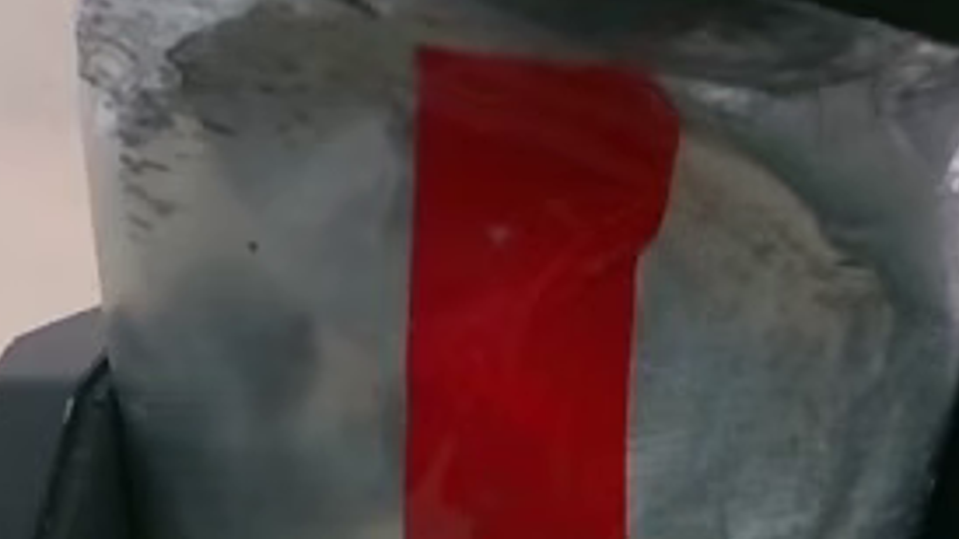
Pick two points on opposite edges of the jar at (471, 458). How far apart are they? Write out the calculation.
Actual size ≈ 4.6 cm
Edge pixels: (126, 426), (921, 500)
Size in the image = sqrt((921 - 126)^2 + (500 - 426)^2) = 798 px
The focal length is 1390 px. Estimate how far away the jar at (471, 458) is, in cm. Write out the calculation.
Depth = focal length * actual size / size in the image = 1390 * 4.6 / 798 = 8.0 cm
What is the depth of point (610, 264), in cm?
6.6
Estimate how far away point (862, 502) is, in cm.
7.5
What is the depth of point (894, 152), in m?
0.07
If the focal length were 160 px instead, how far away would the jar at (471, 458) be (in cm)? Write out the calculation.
Depth = focal length * actual size / size in the image = 160 * 4.6 / 798 = 0.9 cm
